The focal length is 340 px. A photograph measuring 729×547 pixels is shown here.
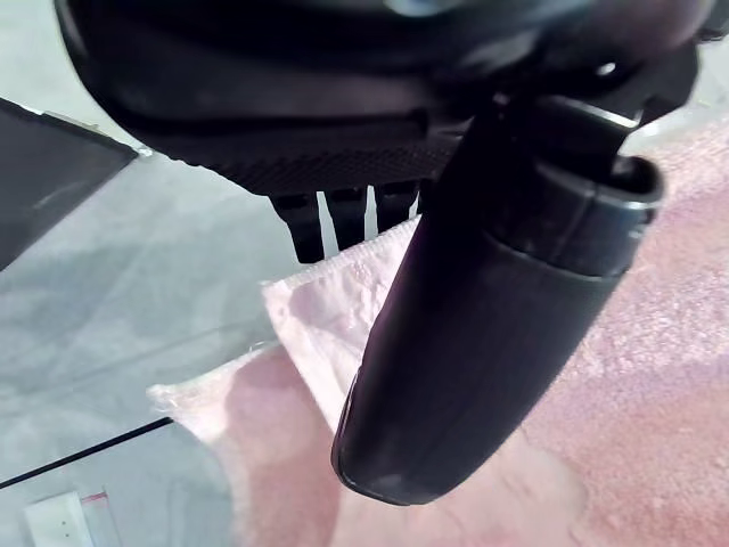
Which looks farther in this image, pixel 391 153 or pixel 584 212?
pixel 391 153

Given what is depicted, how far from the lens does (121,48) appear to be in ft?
0.135

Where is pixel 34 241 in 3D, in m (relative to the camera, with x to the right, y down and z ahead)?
(-0.362, -0.051, 0.359)

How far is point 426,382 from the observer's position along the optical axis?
0.054 metres

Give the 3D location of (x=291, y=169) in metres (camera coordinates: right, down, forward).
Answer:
(-0.018, -0.024, 0.069)

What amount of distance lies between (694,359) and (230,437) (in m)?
0.231

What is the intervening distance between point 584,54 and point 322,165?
0.151ft

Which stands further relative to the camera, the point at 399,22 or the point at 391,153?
the point at 391,153

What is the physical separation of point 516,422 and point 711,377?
12.3 centimetres

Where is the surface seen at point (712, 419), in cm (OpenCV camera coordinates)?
(12.7, 5.0, 12.9)

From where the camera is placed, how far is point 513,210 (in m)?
0.043

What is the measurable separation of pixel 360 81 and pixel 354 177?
1.06 inches

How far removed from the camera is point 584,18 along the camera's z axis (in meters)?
0.038

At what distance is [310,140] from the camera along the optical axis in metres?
0.060

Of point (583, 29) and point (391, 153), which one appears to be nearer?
point (583, 29)

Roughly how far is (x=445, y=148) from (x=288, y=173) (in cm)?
3.2

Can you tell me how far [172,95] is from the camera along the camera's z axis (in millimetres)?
47

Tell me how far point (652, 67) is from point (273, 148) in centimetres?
5.5

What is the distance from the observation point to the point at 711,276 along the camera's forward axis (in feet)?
0.417

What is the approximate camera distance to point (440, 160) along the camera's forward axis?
0.065 m

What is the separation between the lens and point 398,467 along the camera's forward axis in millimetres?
64
